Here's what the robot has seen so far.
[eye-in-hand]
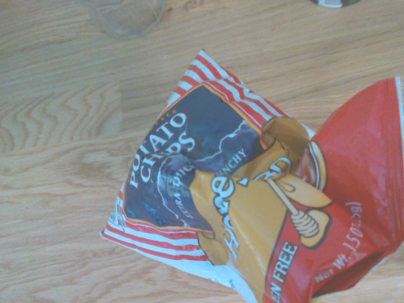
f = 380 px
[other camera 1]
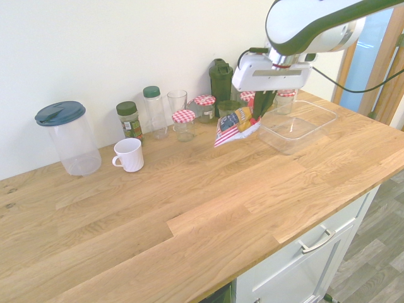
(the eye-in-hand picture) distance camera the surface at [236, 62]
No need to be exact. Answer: About 348 mm
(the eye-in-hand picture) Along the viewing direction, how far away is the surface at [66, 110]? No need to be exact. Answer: About 367 mm
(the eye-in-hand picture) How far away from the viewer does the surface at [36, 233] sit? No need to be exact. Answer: About 346 mm
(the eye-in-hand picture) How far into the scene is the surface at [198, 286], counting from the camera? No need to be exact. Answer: About 314 mm
